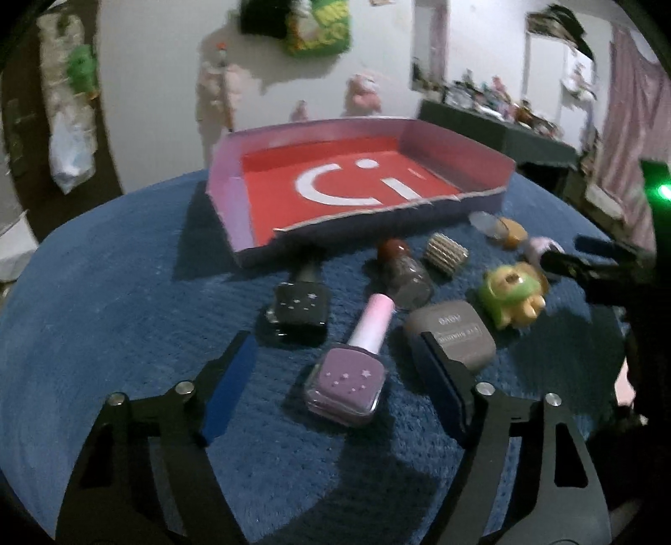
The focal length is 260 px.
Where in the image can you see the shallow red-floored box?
[235, 185]

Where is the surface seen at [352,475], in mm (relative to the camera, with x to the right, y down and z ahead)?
(9, 95, 90)

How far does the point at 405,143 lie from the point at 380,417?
0.425 meters

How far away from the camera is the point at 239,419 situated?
0.110 m

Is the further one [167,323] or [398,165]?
[398,165]

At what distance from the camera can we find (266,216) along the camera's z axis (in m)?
0.254

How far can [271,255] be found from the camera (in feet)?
0.623

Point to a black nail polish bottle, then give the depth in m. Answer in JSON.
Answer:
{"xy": [299, 310], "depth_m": 0.142}

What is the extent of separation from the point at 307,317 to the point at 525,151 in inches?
58.42

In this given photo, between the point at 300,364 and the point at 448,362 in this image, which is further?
the point at 300,364

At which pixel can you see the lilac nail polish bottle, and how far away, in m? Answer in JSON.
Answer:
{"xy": [348, 380], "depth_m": 0.111}

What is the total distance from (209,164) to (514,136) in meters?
1.563

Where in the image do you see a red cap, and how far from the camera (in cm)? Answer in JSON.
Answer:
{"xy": [394, 249], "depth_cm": 17.7}

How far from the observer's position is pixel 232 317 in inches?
6.31

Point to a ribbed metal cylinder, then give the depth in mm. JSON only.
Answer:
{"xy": [446, 254], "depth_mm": 178}

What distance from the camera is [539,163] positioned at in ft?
3.582

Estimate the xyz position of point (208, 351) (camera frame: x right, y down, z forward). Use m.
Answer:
(-0.076, 0.051, 0.140)

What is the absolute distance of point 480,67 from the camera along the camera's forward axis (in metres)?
1.249

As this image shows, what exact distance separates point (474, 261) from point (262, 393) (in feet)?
0.635

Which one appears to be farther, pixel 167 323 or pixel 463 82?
pixel 463 82

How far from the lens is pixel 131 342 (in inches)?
5.40

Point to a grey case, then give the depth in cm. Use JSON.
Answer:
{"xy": [453, 336], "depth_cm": 12.7}

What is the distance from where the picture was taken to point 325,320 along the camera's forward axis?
0.139 meters
